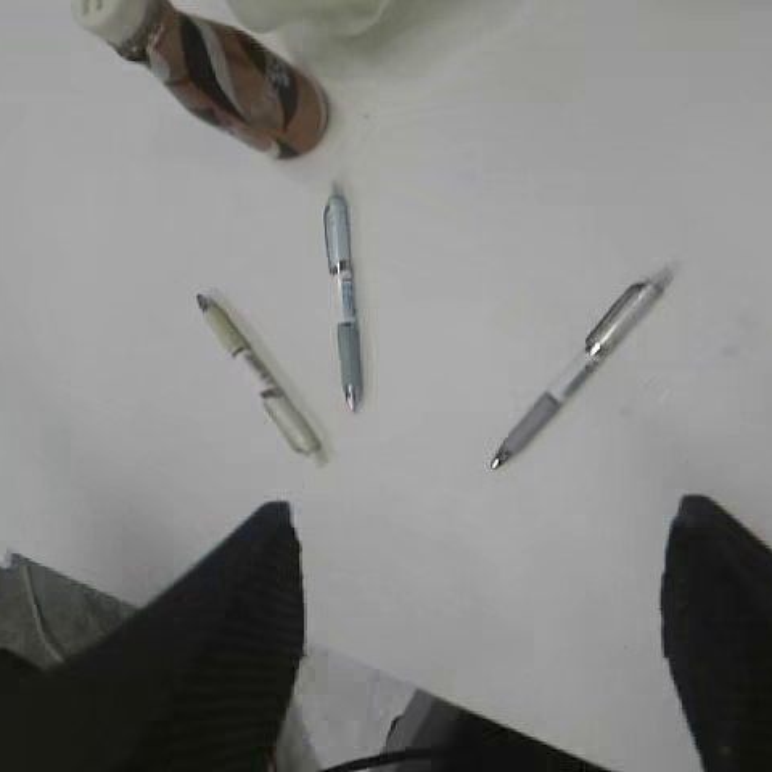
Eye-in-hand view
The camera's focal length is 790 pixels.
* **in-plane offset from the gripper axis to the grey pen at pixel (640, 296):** right: 9 cm, down: 8 cm
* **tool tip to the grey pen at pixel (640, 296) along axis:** 30 cm
